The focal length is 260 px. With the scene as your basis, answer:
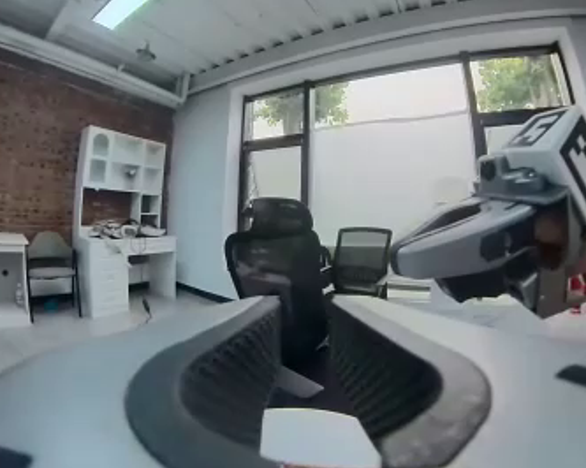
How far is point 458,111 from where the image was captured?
2076 mm

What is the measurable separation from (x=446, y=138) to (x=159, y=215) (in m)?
3.453

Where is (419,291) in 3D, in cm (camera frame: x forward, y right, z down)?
(240.0, 116.4, 57.3)

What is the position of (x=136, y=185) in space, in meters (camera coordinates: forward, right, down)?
(3.011, -1.953, -0.519)

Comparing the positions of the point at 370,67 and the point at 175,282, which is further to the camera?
the point at 175,282

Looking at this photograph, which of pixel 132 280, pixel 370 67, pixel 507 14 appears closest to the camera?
pixel 507 14

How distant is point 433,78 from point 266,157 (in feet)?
6.974

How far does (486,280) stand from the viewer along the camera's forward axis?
201 millimetres

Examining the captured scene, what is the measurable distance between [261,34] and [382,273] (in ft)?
8.595

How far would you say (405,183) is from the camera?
2.423 m

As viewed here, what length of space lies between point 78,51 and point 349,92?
344.4 centimetres

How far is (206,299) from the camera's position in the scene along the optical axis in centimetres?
332.4

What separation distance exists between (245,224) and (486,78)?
124.56 inches

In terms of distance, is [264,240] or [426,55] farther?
[426,55]

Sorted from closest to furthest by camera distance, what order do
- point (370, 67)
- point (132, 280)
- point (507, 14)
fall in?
1. point (507, 14)
2. point (370, 67)
3. point (132, 280)

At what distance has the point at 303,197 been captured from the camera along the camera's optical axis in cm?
291.1

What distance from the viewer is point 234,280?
3.388 feet

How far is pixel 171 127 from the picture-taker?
3541mm

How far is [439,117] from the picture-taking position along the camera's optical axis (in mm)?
2175

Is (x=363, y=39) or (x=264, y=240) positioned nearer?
(x=264, y=240)

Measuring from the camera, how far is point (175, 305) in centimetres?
304.2

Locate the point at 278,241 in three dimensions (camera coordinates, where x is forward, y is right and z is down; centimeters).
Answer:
(122.4, -6.4, 3.7)

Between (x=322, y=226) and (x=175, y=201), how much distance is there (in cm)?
209.4
